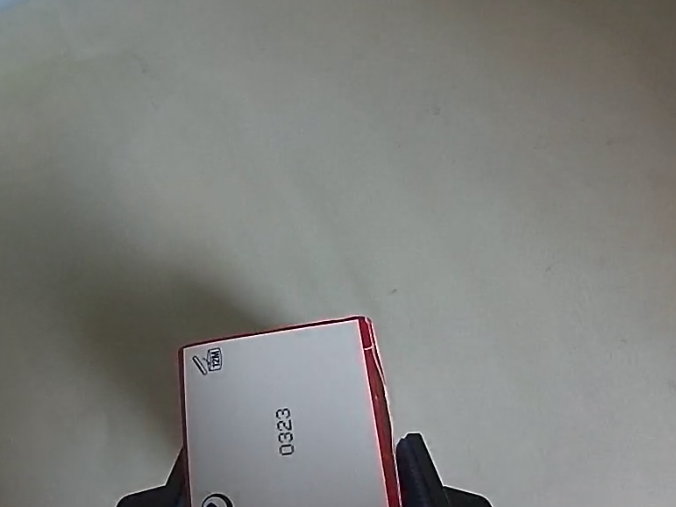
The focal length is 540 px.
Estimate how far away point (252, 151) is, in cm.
19.5
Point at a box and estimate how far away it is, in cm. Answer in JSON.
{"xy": [288, 450], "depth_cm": 9.6}
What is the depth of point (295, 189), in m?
0.183
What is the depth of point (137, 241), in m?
0.188
